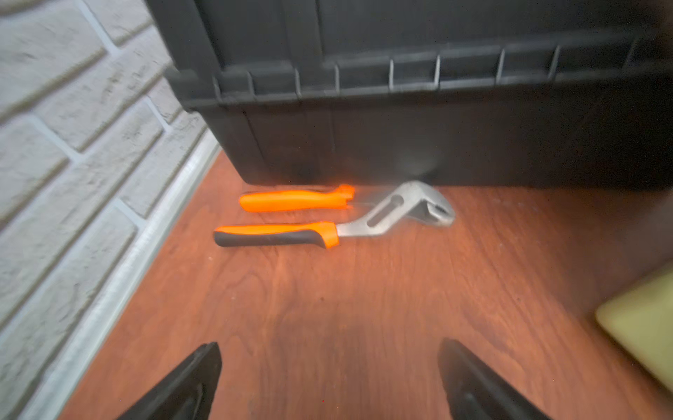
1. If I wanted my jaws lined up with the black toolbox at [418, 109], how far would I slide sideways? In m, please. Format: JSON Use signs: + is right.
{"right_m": 0.060}
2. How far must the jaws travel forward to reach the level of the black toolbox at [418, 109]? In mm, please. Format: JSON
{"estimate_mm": 114}
